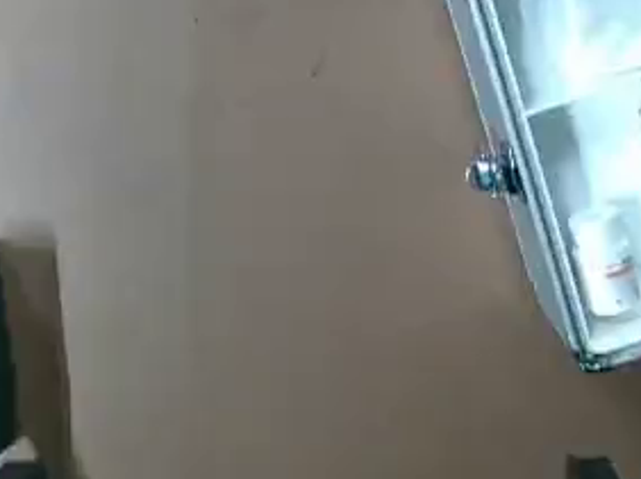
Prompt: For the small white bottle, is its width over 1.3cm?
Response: yes

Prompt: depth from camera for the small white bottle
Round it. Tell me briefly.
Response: Looks like 50cm.

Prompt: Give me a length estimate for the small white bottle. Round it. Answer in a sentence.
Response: I'd guess 6cm.

